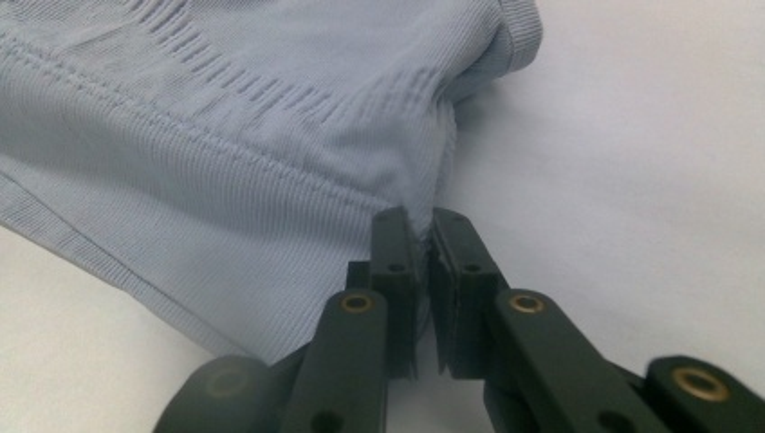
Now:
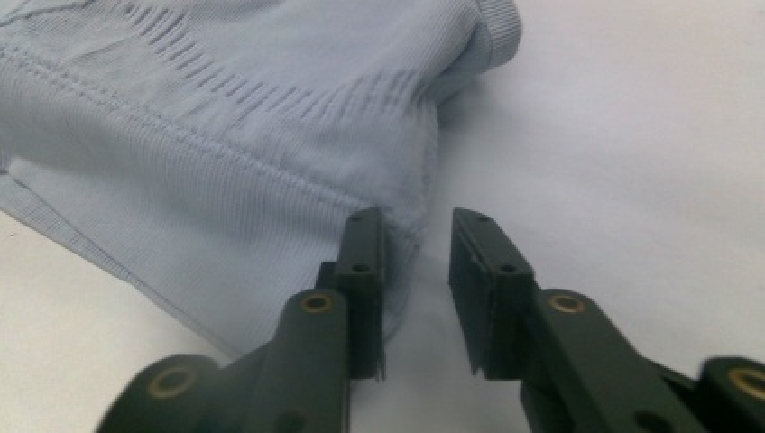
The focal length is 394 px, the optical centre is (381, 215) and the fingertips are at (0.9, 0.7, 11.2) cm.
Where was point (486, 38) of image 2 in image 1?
[507, 40]
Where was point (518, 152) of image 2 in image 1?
[532, 156]
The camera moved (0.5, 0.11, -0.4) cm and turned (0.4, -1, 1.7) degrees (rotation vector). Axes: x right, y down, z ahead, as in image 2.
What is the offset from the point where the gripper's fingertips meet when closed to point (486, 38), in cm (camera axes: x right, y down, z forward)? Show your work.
In image 1: (507, 40)
Lens distortion: small
Without the rotation = (507, 40) rotated by (-0.4, 1, -1.7) degrees = (509, 39)
Disparity in x = 509 - 486 = 23 px
Pixels from centre = 509 - 381 = 128 px
Depth = (focal length * move right - pixels from centre * move ahead) / disparity = (394 * 0.5 - 128 * (-0.4)) / 23 = (197 - (-51.2)) / 23 = 248.2 / 23 = 10.8 cm
Right of the camera = (x - centre x) * depth / focal length = (486 - 381) * 10.8 / 394 = 2.9 cm
Down from the camera = (y - centre y) * depth / focal length = (38 - 215) * 10.8 / 394 = -4.9 cm
From the fingertips = (right, down, depth) - fingertips = (2.9, -4.9, 10.8) - (0.9, 0.7, 11.2) = (2.0, -5.6, -0.4) cm
Would the fingertips close on that exact spot? no
